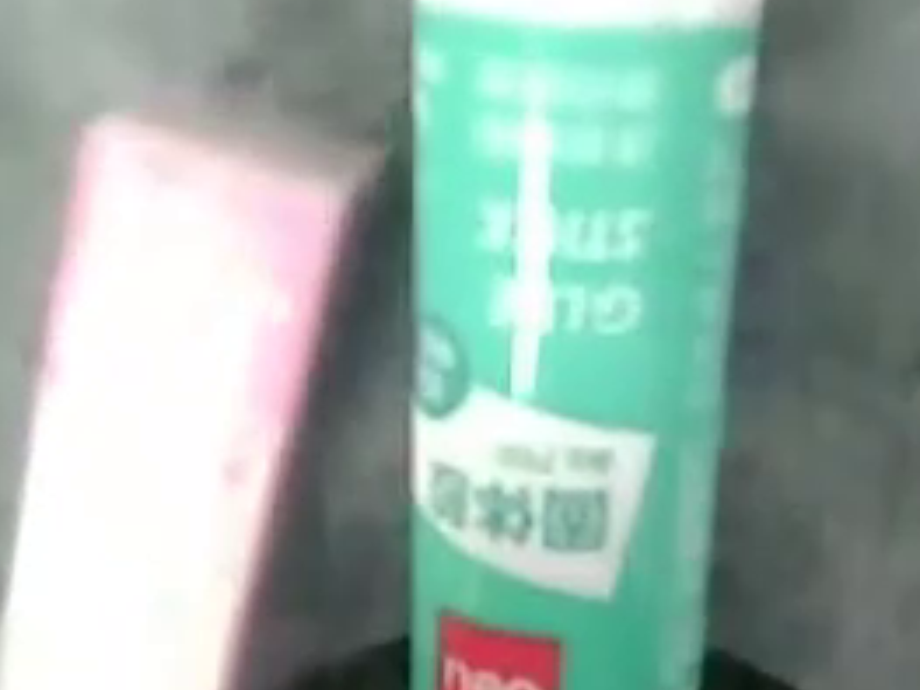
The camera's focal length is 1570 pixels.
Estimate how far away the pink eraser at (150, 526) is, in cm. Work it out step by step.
True size ≈ 1.7 cm
Edges: (21, 498), (267, 553)
Size in the image = √((267 − 21)² + (553 − 498)²) = 252 px
Distance from the camera = focal length × true size / size in the image = 1570 × 1.7 / 252 = 10.6 cm
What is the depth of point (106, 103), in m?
0.113
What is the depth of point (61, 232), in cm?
11.7
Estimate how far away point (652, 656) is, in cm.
10.8
